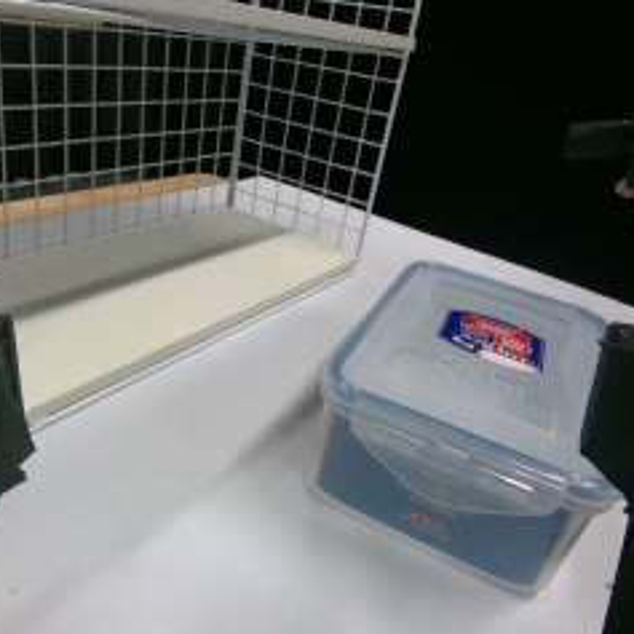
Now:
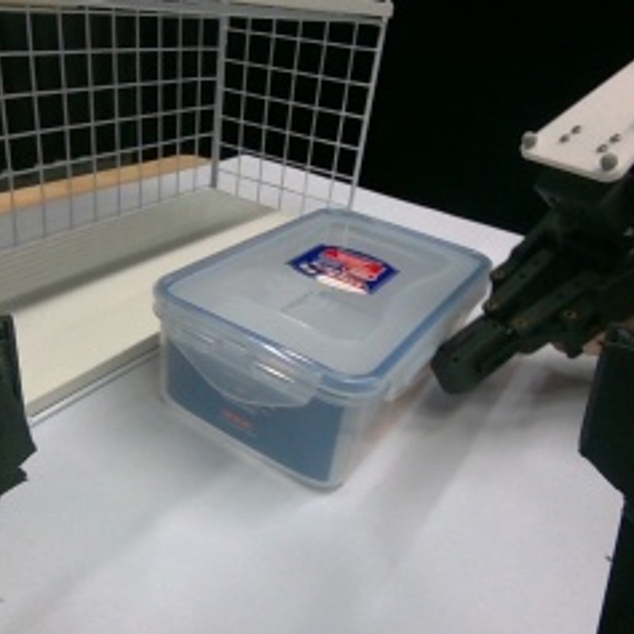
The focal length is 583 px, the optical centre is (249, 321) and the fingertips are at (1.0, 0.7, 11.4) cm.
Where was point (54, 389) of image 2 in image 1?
[72, 390]
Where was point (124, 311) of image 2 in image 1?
[142, 320]
